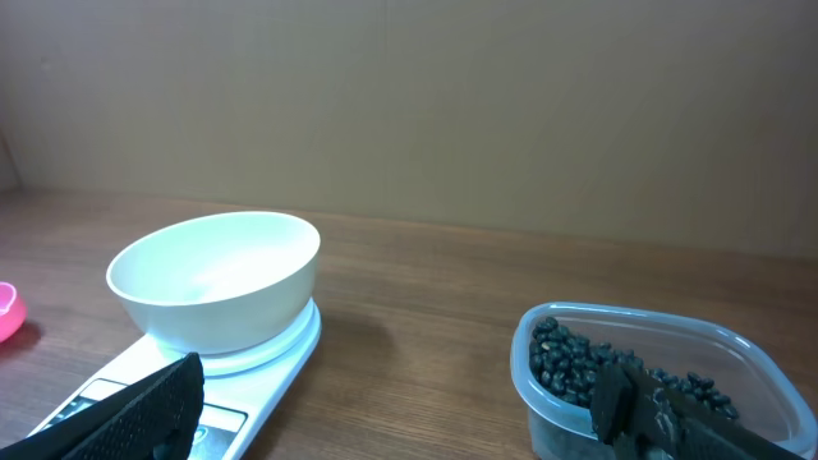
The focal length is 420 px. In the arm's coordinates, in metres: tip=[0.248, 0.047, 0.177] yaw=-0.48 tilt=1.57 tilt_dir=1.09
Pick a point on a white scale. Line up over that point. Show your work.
White scale: at (266, 394)
Spot straight below the gripper: below the picture
Gap right in the picture ~ -0.106 m
Gap up in the picture ~ 0.157 m
Picture right, in the arm's axes = (cos(yaw), sin(yaw)) = (cos(-0.48), sin(-0.48)) = (0.887, -0.462)
Picture up, in the arm's axes = (-sin(yaw), cos(yaw)) = (0.462, 0.887)
Move = gap right * picture right + gap up * picture up = -0.106 * (0.887, -0.462) + 0.157 * (0.462, 0.887) = (-0.021, 0.188) m
Goal = tip + move = (0.248, 0.047) + (-0.021, 0.188) = (0.227, 0.235) m
Distance to move = sqrt((-0.021)**2 + 0.188**2) = 0.189 m
Already lined up (within 0.02 m)? 0.189 >= 0.02, so no
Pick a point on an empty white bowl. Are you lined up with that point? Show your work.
Empty white bowl: at (215, 277)
Spot straight below the gripper: below the picture
Gap right in the picture ~ -0.189 m
Gap up in the picture ~ 0.274 m
Picture right, in the arm's axes = (cos(yaw), sin(yaw)) = (cos(-0.48), sin(-0.48)) = (0.887, -0.462)
Picture up, in the arm's axes = (-sin(yaw), cos(yaw)) = (0.462, 0.887)
Move = gap right * picture right + gap up * picture up = -0.189 * (0.887, -0.462) + 0.274 * (0.462, 0.887) = (-0.041, 0.330) m
Goal = tip + move = (0.248, 0.047) + (-0.041, 0.330) = (0.207, 0.377) m
Distance to move = sqrt((-0.041)**2 + 0.330**2) = 0.333 m
Lined up (within 0.02 m)? 0.333 >= 0.02, so no
